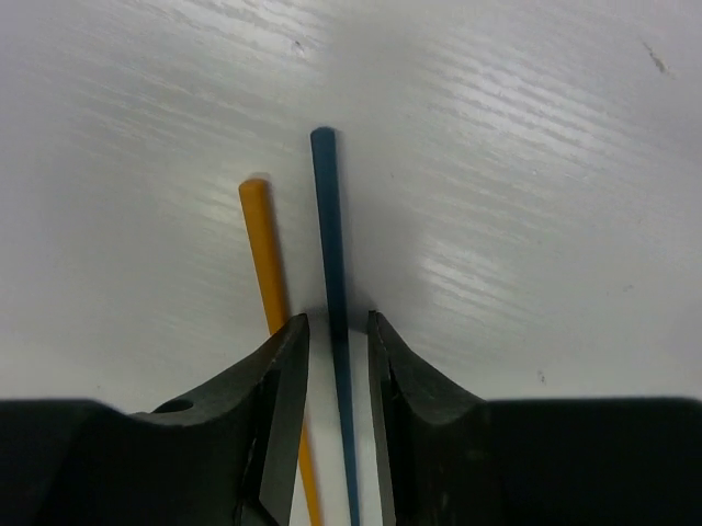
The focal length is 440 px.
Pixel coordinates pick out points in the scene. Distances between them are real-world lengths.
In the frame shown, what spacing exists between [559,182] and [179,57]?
11.1cm

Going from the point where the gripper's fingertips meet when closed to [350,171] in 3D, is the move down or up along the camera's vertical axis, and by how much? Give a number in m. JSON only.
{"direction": "up", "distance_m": 0.047}

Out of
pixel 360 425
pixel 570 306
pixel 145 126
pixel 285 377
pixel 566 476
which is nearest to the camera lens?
pixel 566 476

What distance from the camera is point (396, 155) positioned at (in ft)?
0.403

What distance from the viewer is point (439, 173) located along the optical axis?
12.5 centimetres

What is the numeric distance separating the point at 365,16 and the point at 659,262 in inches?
4.57

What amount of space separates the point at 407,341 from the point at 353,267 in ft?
0.112

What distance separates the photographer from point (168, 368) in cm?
15.9

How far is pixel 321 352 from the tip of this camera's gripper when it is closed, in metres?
0.014

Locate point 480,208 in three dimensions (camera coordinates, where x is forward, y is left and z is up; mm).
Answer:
(129, -38, 17)

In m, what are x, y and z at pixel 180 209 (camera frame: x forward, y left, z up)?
(0.131, 0.052, 0.017)

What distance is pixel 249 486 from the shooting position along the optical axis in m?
0.072

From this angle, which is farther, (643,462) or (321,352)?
(321,352)

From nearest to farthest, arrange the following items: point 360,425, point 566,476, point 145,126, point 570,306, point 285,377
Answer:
1. point 566,476
2. point 285,377
3. point 145,126
4. point 570,306
5. point 360,425

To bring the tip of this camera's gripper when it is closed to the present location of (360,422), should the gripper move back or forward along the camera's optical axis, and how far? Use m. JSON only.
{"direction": "forward", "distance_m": 0.019}

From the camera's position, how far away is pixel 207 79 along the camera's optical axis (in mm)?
115

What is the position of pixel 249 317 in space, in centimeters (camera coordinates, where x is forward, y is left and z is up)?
(14.8, 3.5, -1.7)

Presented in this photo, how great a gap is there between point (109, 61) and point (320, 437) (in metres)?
0.146

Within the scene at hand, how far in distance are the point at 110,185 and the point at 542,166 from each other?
0.127 m

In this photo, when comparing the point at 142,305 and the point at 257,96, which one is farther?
the point at 142,305

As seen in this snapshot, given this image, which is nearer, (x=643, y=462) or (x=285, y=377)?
(x=643, y=462)

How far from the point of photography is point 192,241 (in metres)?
0.136

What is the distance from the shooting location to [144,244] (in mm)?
137

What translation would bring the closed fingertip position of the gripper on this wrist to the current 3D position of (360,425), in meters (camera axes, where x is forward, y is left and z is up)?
(0.020, -0.008, -0.043)

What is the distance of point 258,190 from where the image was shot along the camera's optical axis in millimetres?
126

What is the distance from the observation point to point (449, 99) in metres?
0.116

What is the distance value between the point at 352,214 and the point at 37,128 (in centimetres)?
9.3
